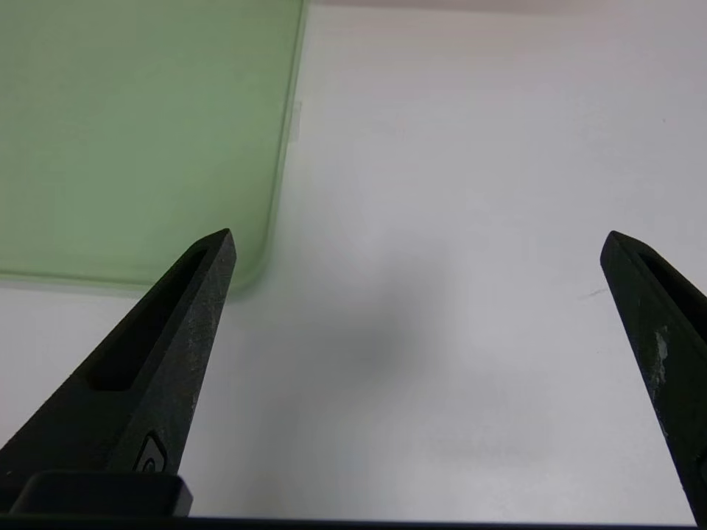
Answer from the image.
Relative to the camera, is the spot at pixel (141, 231) farther off than the spot at pixel (180, 387)? yes
Is the separation between the spot at pixel (200, 221) and the camera under 10 cm? no
How far into the scene is the spot at pixel (616, 73), counting from the camera (centimeters)? A rough figure will do. Leave out the unit. 32
Give the depth of the spot at pixel (305, 365) relative to the camera. (Unit: centimeters) A rough figure will do. Leave out the unit. 28
In three-dimensional space, how far apart are the spot at pixel (616, 73) and the spot at pixel (305, 365) (centimeters)? A rough figure will do. Leave out the unit. 29
Between the spot at pixel (180, 387) and the spot at pixel (255, 291), what's the distance (centimeters)? A rough figure will do. Leave out the unit. 21
